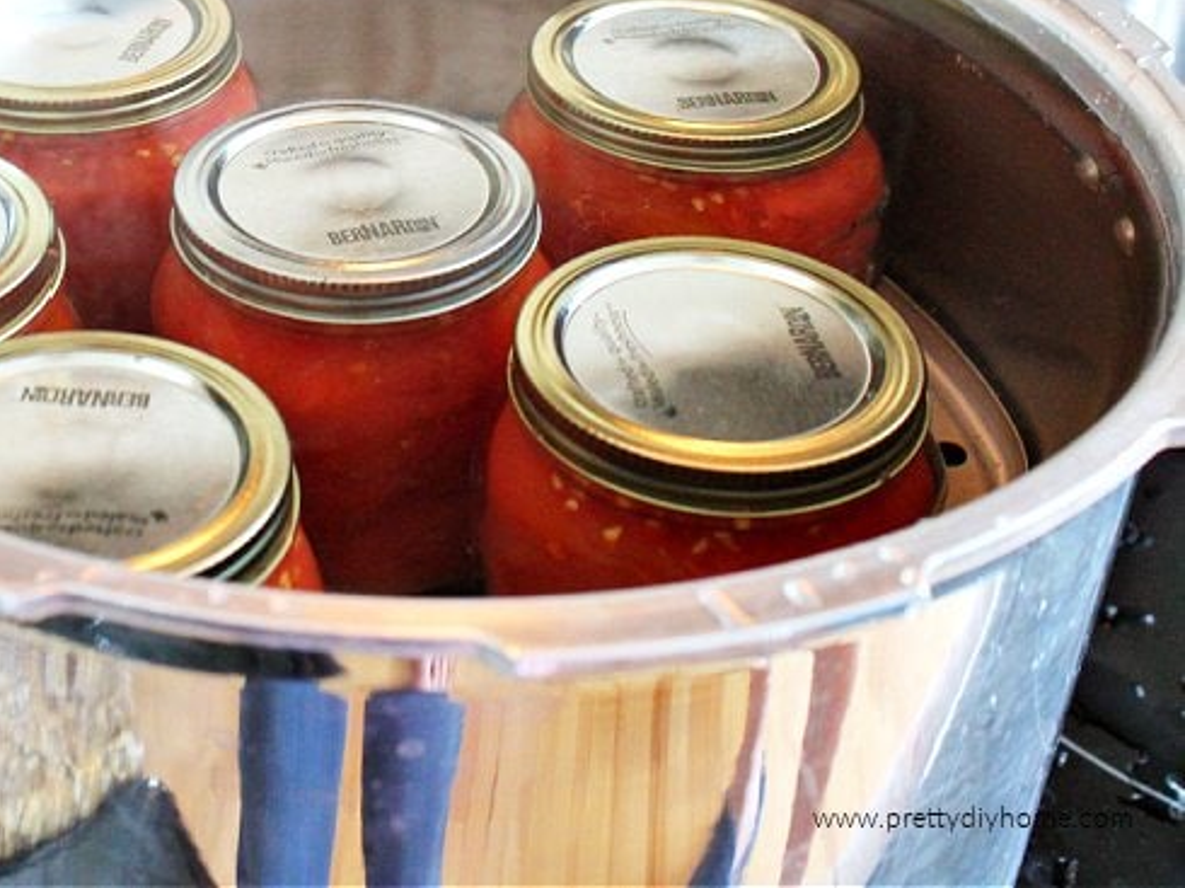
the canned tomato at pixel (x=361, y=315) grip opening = 3.5 inches
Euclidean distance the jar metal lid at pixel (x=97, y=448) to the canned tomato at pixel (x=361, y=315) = 2.5 inches
